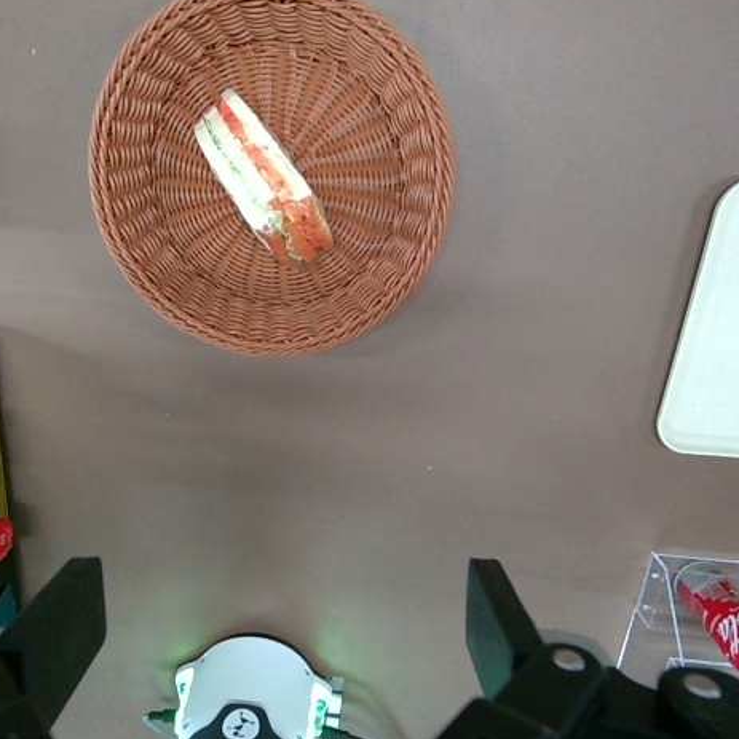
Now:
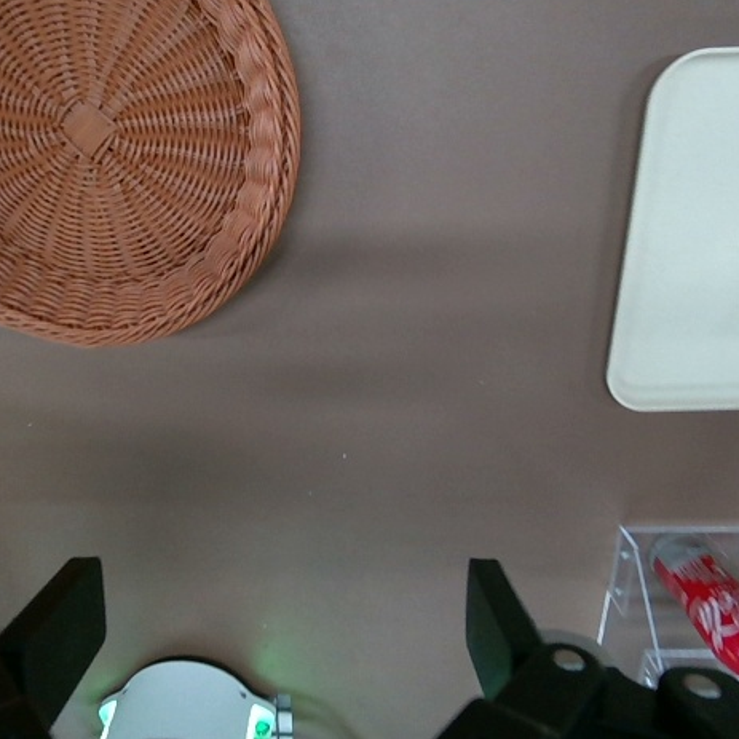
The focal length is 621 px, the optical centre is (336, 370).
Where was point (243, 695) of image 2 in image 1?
[307, 673]
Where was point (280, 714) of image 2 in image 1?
[333, 695]
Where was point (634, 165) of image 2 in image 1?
[699, 255]
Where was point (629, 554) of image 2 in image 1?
[660, 575]
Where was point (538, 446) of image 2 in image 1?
[593, 475]
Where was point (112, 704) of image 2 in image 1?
[189, 671]
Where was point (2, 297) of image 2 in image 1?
[184, 307]
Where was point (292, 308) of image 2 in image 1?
[409, 340]
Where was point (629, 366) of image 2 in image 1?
[676, 415]
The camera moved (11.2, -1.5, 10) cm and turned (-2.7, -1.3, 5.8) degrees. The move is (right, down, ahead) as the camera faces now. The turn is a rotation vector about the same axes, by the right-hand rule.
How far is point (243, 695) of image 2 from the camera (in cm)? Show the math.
In image 1: (307, 673)
Lens distortion: small
With the camera's turn undone = (307, 673) rotated by (2.7, 1.3, -5.8) degrees = (350, 638)
Disparity in x = 350 − 243 = 107 px
Pixels from centre = 350 − 336 = 14 px
Depth = (focal length × move right − pixels from centre × move ahead) ÷ disparity = (621 × 11.2 − 14 × 10) ÷ 107 = (6955.2 − 140) ÷ 107 = 6815.2 ÷ 107 = 63.7 cm
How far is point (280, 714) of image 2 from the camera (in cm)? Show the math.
In image 1: (333, 695)
Lens distortion: small
With the camera's turn undone = (333, 695) rotated by (2.7, 1.3, -5.8) degrees = (378, 657)
Disparity in x = 378 − 280 = 98 px
Pixels from centre = 378 − 336 = 42 px
Depth = (focal length × move right − pixels from centre × move ahead) ÷ disparity = (621 × 11.2 − 42 × 10) ÷ 98 = (6955.2 − 420) ÷ 98 = 6535.2 ÷ 98 = 66.7 cm
